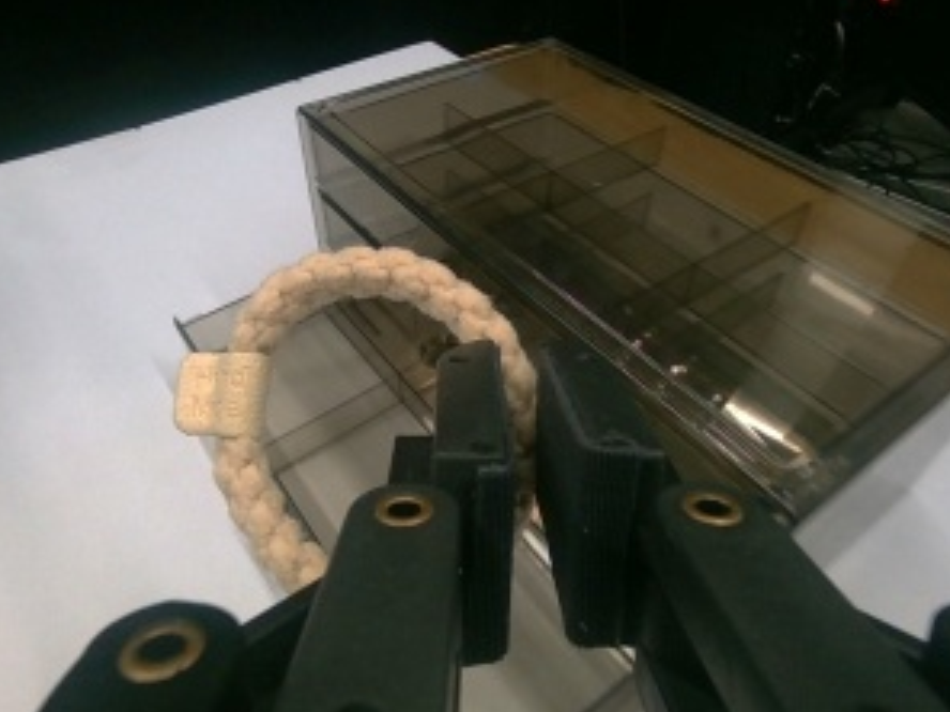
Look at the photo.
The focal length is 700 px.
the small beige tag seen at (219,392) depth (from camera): 4in
